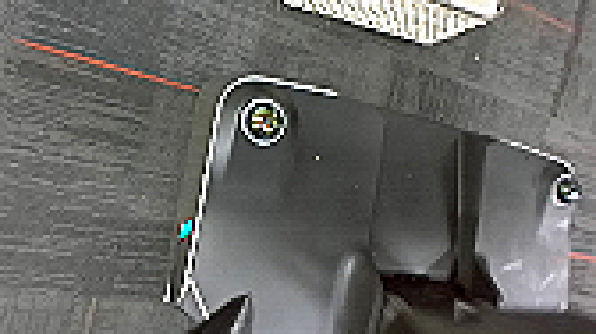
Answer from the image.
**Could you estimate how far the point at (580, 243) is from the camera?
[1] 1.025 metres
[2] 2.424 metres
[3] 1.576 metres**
1

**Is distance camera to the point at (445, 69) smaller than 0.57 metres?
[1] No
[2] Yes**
1

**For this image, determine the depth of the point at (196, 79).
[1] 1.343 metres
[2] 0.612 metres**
2

